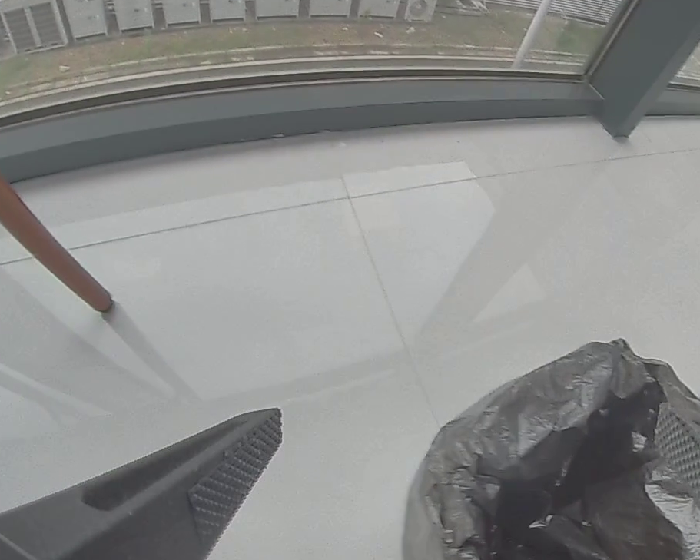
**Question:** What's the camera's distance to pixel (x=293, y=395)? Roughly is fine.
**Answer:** Approximately 18 inches

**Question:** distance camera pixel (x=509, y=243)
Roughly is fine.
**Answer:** Approximately 23 inches

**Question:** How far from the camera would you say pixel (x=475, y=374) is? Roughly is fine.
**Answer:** Approximately 19 inches

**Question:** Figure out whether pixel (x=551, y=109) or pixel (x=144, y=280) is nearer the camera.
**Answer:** Pixel (x=144, y=280)

